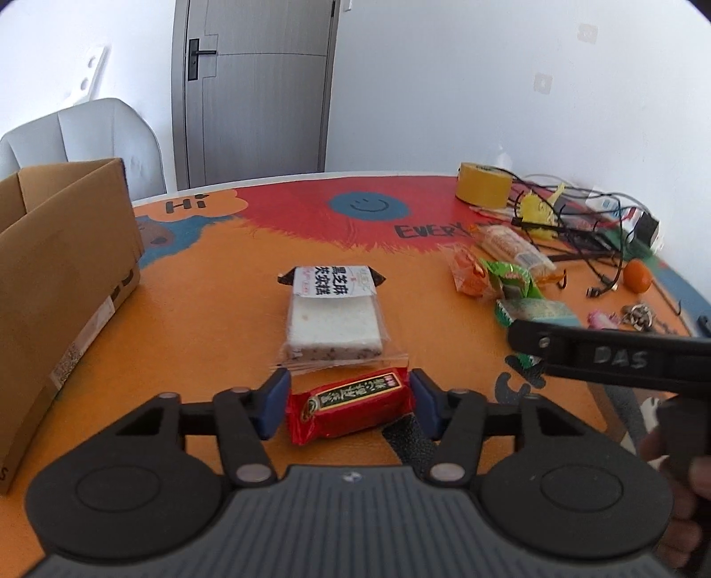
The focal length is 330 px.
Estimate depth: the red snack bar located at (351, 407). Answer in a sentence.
From where the picture was taken, the red snack bar located at (351, 407) is about 0.132 m away.
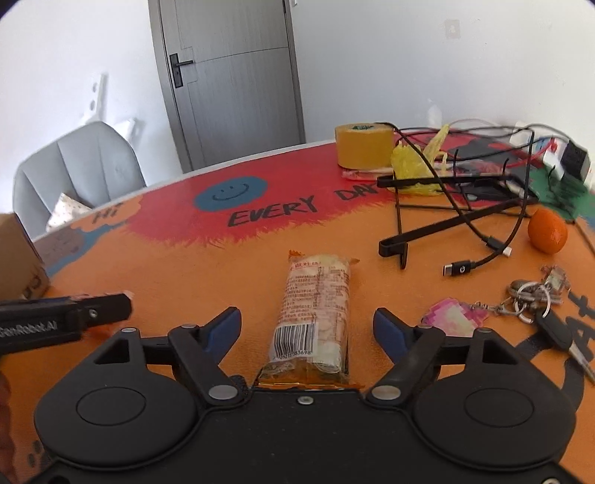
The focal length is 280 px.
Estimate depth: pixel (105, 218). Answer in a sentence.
From where the picture was taken, pixel (105, 218) is about 0.345 m away.
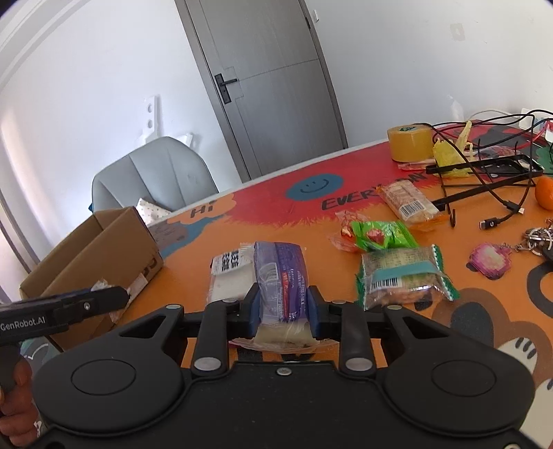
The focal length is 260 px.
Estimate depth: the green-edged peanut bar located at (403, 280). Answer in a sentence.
From where the picture was taken, the green-edged peanut bar located at (403, 280) is about 0.180 m away.
